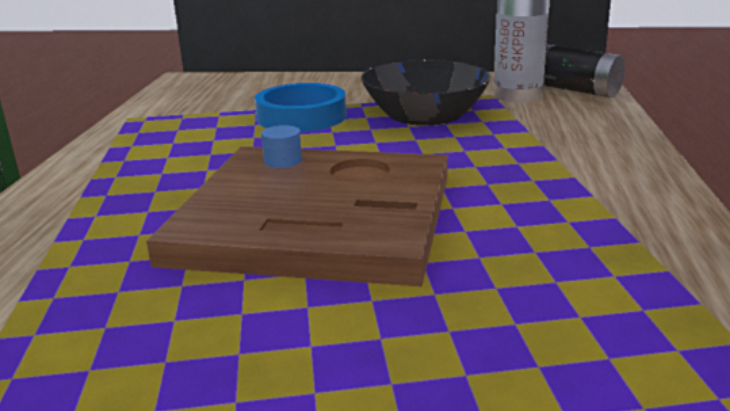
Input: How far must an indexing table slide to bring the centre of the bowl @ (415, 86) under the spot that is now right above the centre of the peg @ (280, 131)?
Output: 21.6 cm
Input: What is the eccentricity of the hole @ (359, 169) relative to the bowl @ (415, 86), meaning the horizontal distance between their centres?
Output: 20.8 cm
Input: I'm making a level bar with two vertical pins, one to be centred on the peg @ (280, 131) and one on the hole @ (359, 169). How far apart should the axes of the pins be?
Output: 6.7 cm
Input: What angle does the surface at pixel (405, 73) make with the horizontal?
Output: 60°
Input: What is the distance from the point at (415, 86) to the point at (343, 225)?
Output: 34.9 cm
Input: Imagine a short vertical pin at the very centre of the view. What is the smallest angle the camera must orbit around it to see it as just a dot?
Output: 65°
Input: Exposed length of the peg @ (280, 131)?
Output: 2.5 cm
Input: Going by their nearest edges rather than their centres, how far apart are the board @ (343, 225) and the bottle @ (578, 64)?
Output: 27.2 cm
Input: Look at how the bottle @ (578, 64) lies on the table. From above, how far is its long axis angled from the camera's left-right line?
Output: 42°
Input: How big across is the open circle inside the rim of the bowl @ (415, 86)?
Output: 12.7 cm
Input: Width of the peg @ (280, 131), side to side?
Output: 3.0 cm
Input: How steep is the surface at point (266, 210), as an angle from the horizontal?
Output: 0°
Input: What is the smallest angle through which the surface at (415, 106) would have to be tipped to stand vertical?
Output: 32°
